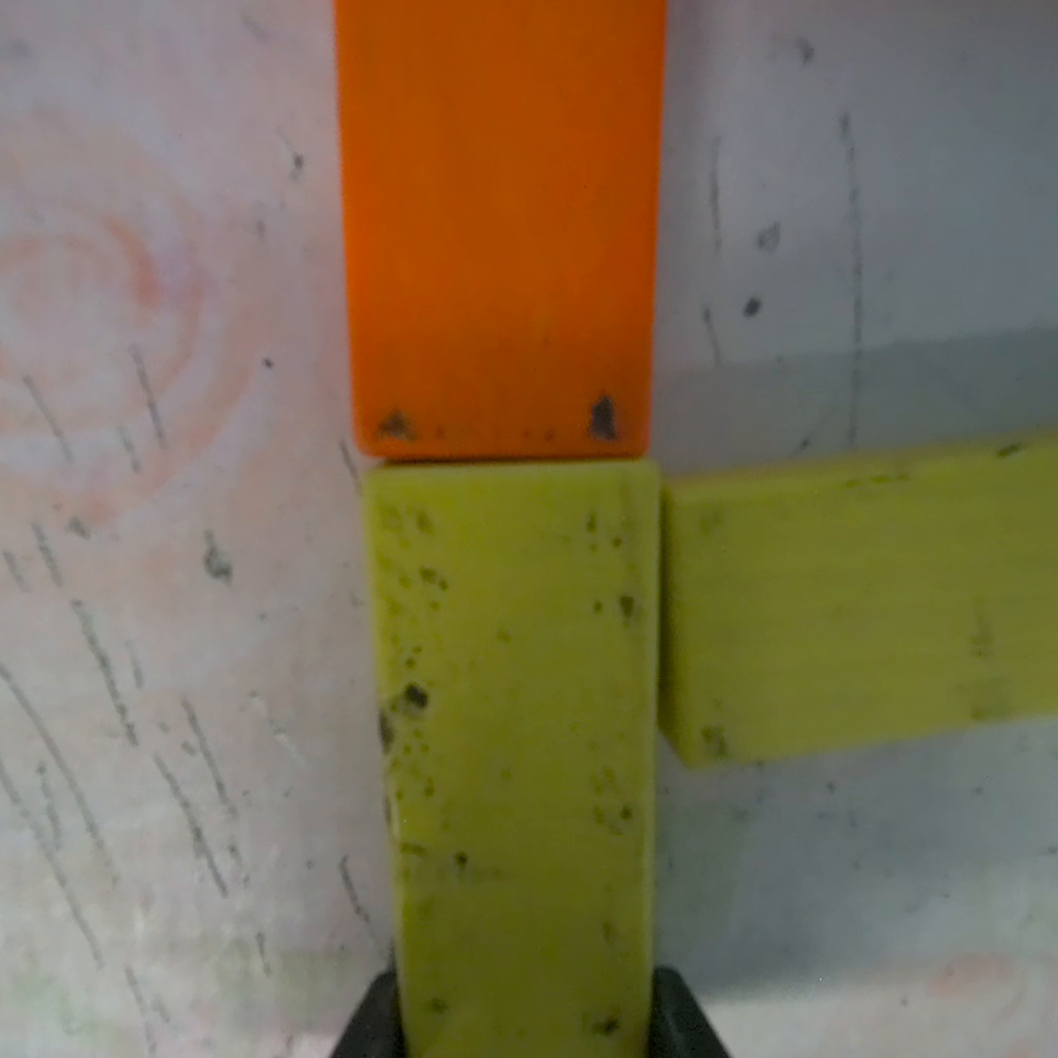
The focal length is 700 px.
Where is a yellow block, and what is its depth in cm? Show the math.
Pixel: (545, 1041)
Opposite edges: (391, 829), (652, 829)
Apparent size = 652 - 391 = 261 px
True size ~ 2.8 cm
Depth = focal length * true size / apparent size = 700 * 2.8 / 261 = 7.5 cm
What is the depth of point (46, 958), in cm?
9.2
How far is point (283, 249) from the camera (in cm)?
7.5
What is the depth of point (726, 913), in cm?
9.6
